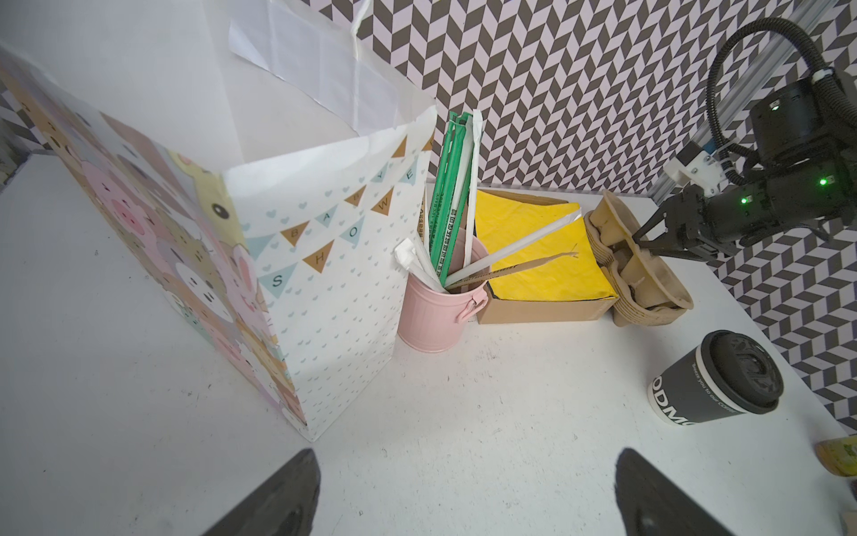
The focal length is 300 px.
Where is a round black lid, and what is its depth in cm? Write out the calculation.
Pixel: (745, 365)
Edges: (723, 381), (770, 356)
Span in pixels = sqrt((770 - 723)^2 + (381 - 356)^2) = 53 px
Real span ≈ 6.3 cm
Depth = focal length * real span / span in pixels = 300 * 6.3 / 53 = 35.7 cm
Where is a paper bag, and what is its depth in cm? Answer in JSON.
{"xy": [266, 242], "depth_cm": 11.2}
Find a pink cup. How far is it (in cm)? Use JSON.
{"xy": [435, 313], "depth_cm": 31.9}
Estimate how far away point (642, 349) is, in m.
0.476
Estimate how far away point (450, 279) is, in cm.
35.0
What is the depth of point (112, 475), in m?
0.240
